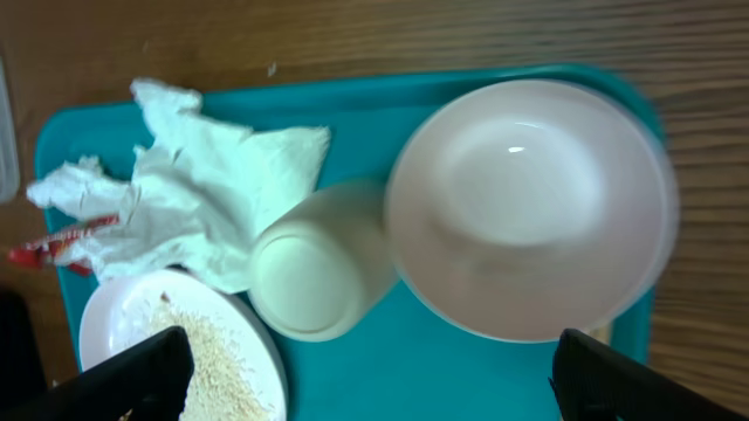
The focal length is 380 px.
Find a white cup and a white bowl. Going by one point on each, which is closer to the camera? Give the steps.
White cup: at (323, 275), depth: about 15.7 cm
White bowl: at (534, 204), depth: about 20.8 cm
Comparison: 15.7 < 20.8
Closer to the camera: white cup
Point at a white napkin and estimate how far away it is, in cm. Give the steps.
Position in the image: (222, 176)
Edge pixels: (149, 270), (198, 93)
Size in pixels = sqrt((198 - 149)^2 + (270 - 93)^2) = 184 px
Physical size: about 11.4 cm
Depth = focal length * physical size / size in pixels = 380 * 11.4 / 184 = 23.5 cm
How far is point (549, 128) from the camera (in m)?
0.196
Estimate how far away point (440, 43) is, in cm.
21.0
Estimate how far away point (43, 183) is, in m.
0.279
